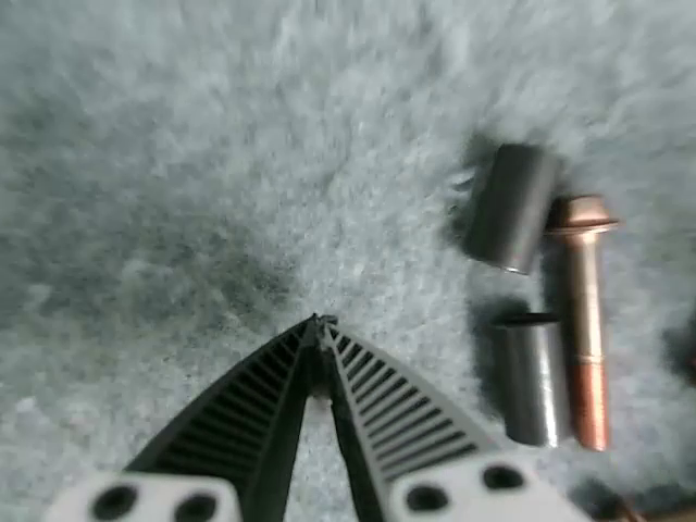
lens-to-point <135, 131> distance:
5.5 inches
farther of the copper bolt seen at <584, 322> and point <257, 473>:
The copper bolt seen at <584, 322>
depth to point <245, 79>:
5.5 inches
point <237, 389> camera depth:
4.0 inches
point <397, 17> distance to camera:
5.5 inches
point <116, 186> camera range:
5.5 inches
